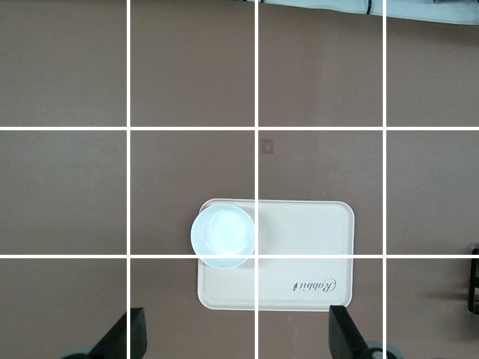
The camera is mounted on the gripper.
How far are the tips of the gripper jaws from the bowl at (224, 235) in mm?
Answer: 438 mm
